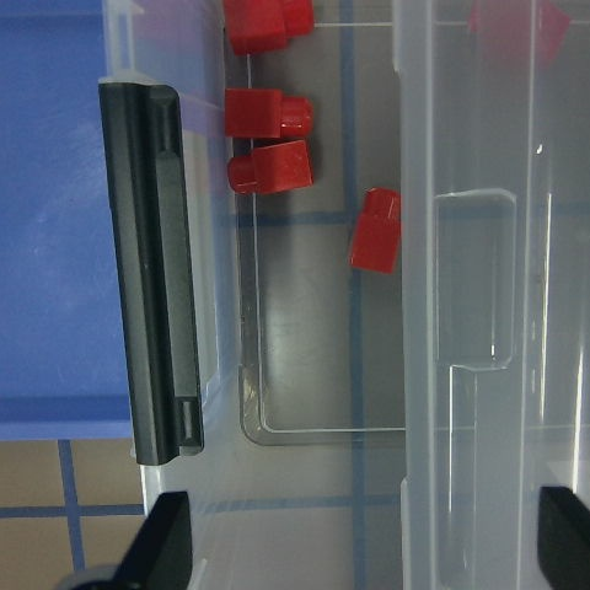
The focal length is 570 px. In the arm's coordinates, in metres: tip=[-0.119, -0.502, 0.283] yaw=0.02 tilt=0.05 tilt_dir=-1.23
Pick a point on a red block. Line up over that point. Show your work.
Red block: pixel (377, 232)
Going straight down, the gripper lands at: (329, 314)
Error right in the picture ~ 0.032 m
Error up in the picture ~ 0.063 m
Picture right, in the arm's axes = (cos(yaw), sin(yaw)) = (cos(0.02), sin(0.02)) = (1.000, 0.020)
Picture up, in the arm's axes = (-sin(yaw), cos(yaw)) = (-0.020, 1.000)
Move = error right * picture right + error up * picture up = 0.032 * (1.000, 0.020) + 0.063 * (-0.020, 1.000) = (0.031, 0.064) m
Goal = tip + move = (-0.119, -0.502) + (0.031, 0.064) = (-0.088, -0.438) m
Distance to move = sqrt(0.031**2 + 0.064**2) = 0.071 m
Lined up to begin with (within 0.02 m)? 0.071 >= 0.02, so no
